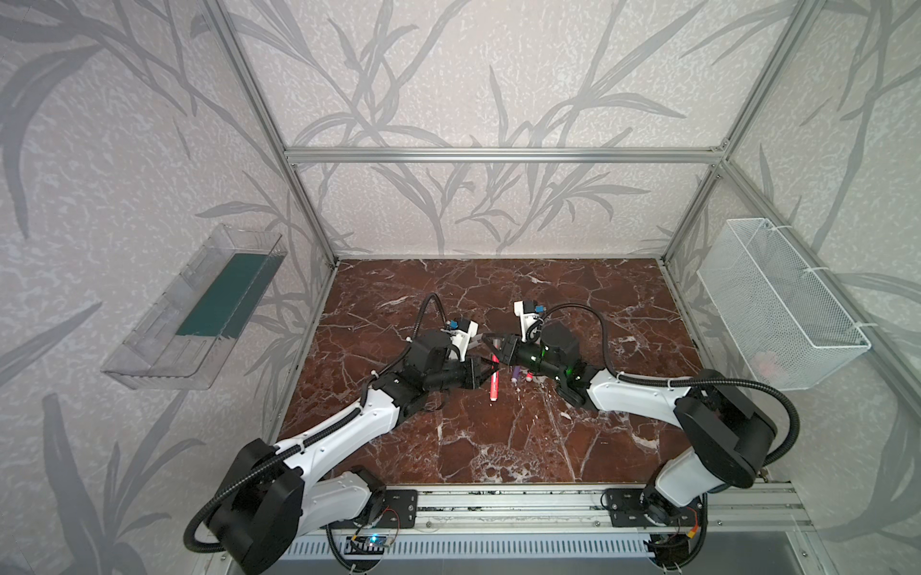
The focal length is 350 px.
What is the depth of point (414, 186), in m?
1.063
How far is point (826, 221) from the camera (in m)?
0.710
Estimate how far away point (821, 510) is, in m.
0.718
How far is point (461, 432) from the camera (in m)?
0.862
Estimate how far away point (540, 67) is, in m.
0.826
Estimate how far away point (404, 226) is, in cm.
118.3
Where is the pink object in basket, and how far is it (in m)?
(765, 367), 0.741 m
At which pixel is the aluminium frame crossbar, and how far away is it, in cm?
(296, 156), 95.3 cm
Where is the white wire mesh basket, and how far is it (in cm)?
(798, 338), 62.0 cm
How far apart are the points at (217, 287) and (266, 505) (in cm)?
51.1
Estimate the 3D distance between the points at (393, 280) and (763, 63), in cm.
112.9
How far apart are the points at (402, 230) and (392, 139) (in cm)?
32.1
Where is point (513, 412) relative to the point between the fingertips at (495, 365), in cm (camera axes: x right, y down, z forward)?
4.8, 13.9, 9.5
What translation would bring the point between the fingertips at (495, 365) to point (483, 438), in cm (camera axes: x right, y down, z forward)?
-2.8, 18.9, 5.4
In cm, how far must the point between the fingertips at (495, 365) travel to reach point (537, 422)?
20.7
